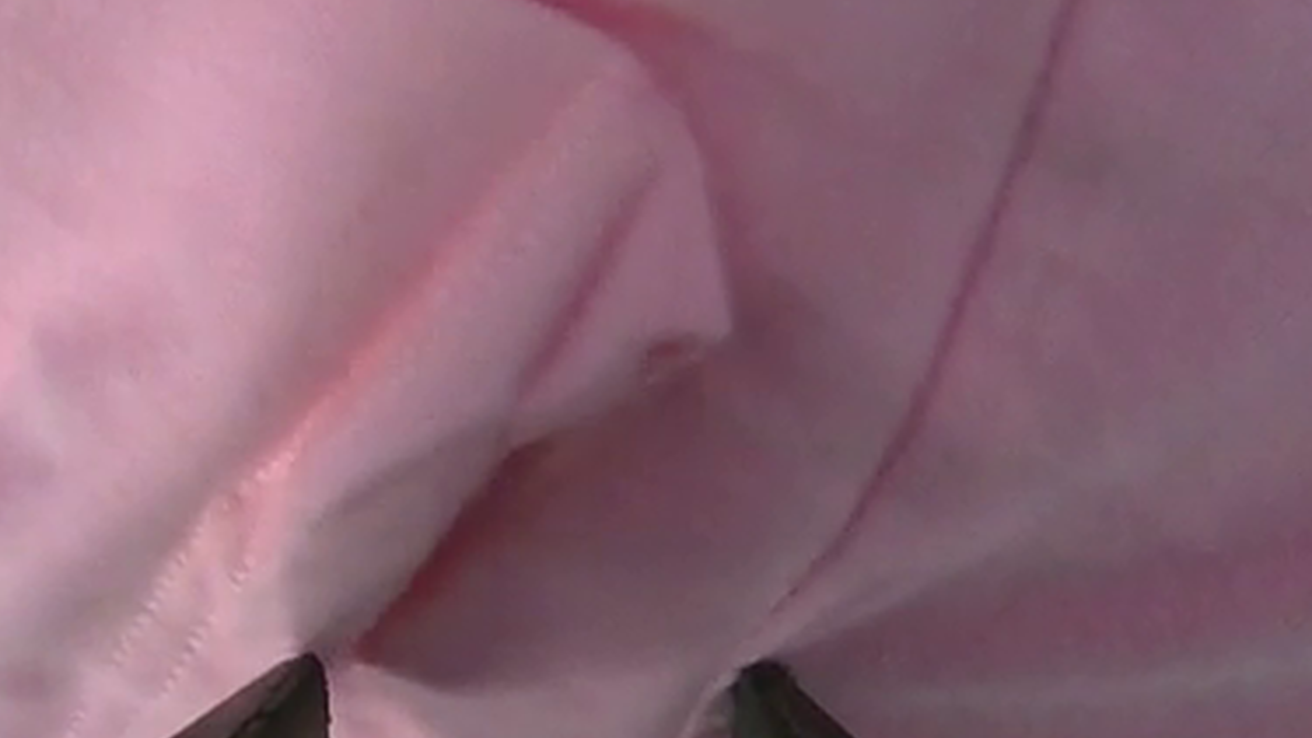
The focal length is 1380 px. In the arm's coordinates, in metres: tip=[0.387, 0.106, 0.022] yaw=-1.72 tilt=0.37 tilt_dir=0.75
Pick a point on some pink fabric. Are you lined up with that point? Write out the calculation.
Pink fabric: pixel (551, 208)
Spot straight below the gripper: (528, 688)
Gap right in the picture ≈ 0.000 m
Gap up in the picture ≈ 0.053 m
Picture right, in the arm's axes = (cos(yaw), sin(yaw)) = (cos(-1.72), sin(-1.72)) = (-0.149, -0.989)
Picture up, in the arm's axes = (-sin(yaw), cos(yaw)) = (0.989, -0.149)
Move = gap right × picture right + gap up × picture up = 0.000 × (-0.149, -0.989) + 0.053 × (0.989, -0.149) = (0.052, -0.008) m
Target = tip + move = (0.387, 0.106) + (0.052, -0.008) = (0.439, 0.098) m
Length of the move = √(0.052² + (-0.008)²) = 0.053 m
Lined up (within 0.02 m)? 0.053 ≥ 0.02, so no
